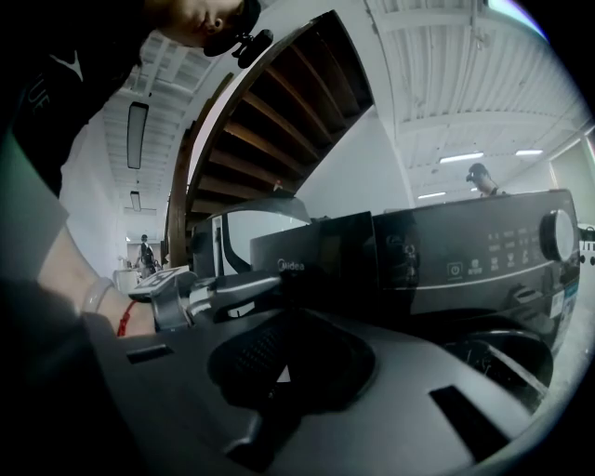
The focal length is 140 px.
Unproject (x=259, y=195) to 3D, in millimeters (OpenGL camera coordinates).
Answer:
(-496, 542, -1685)

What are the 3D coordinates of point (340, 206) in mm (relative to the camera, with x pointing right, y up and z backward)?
(497, 382, -1618)

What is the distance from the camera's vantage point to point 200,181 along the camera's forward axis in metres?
1.037

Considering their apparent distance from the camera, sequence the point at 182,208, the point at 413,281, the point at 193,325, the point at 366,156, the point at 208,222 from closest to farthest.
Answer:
1. the point at 193,325
2. the point at 413,281
3. the point at 208,222
4. the point at 182,208
5. the point at 366,156

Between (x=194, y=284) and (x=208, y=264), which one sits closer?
(x=194, y=284)

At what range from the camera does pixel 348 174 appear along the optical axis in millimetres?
1548

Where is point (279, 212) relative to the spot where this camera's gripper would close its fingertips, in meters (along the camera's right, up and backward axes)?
(-0.074, 0.159, -0.450)

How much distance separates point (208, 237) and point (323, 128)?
5.302ft

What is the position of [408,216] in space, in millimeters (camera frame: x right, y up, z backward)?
(123, 26, -134)

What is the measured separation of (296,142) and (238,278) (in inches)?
62.62

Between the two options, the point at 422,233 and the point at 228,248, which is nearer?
the point at 422,233

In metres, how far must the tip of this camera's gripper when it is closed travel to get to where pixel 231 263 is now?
0.521

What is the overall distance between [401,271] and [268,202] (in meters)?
0.541

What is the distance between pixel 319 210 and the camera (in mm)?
1753

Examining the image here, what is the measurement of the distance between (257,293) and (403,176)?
1792 millimetres

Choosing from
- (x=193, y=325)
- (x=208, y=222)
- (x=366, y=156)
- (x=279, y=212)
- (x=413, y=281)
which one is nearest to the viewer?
(x=193, y=325)

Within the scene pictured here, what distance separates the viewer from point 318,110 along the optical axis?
1.180m

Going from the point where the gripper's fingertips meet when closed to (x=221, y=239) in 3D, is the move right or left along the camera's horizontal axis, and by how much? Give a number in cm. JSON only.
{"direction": "left", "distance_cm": 33.6}

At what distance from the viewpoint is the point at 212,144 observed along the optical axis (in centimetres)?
88.1

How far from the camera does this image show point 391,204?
134.1 cm

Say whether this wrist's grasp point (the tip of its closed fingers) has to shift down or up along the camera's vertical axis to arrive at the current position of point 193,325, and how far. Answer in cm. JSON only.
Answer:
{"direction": "down", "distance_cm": 3.6}

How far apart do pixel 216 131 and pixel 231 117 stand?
7.39 inches

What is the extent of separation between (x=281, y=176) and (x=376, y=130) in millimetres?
1334

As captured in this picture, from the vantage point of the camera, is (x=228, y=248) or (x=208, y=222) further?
(x=208, y=222)

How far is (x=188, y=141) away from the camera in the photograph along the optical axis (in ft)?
3.640

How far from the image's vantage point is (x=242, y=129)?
3.169 feet

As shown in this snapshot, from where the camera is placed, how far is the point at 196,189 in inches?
41.93
